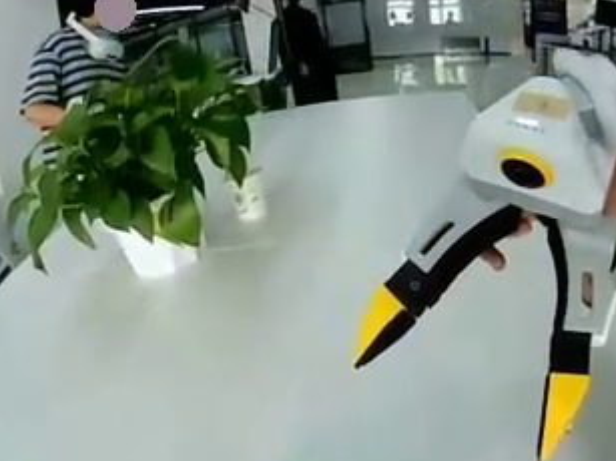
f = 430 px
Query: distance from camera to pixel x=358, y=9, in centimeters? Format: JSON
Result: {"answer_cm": 544.5}
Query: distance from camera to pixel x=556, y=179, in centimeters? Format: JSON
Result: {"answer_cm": 16.8}
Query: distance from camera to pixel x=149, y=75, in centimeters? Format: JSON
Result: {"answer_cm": 54.4}
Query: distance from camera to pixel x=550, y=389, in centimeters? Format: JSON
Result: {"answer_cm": 17.1}
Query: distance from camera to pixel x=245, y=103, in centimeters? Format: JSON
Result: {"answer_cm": 57.7}
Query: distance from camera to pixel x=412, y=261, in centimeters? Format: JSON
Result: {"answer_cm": 24.2}
